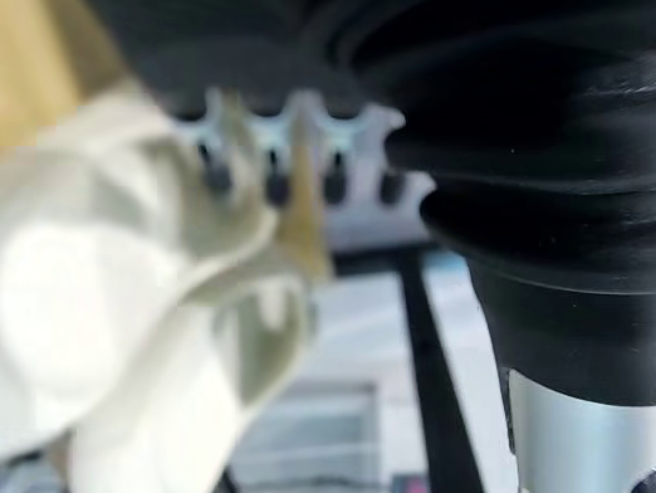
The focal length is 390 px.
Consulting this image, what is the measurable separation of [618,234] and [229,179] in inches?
6.63

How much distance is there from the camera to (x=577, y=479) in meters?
0.094

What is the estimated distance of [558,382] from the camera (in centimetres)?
8.9

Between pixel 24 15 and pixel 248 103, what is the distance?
0.181 metres

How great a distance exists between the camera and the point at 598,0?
1.98 inches

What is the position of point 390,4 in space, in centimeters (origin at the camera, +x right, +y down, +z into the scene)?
(1.0, -3.7, 6.3)

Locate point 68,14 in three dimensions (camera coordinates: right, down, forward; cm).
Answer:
(-14.6, -13.0, 22.8)

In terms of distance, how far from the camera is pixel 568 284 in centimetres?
6.9

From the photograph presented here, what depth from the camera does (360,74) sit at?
0.075 m

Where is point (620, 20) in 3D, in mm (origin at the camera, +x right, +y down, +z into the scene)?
(36, -28, 50)

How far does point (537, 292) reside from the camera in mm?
83

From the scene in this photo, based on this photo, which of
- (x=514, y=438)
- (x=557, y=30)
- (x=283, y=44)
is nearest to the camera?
(x=557, y=30)

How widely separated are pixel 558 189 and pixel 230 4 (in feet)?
0.206

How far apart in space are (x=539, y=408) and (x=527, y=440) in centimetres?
1.3

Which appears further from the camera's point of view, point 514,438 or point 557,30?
point 514,438

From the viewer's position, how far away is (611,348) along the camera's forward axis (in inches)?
3.08

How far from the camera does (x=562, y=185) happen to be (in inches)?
2.44

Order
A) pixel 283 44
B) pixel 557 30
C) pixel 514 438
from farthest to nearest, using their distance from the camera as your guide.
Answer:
pixel 514 438 > pixel 283 44 > pixel 557 30

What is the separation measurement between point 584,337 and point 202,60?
0.320 ft

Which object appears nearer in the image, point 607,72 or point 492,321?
point 607,72

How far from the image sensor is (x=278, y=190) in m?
0.191
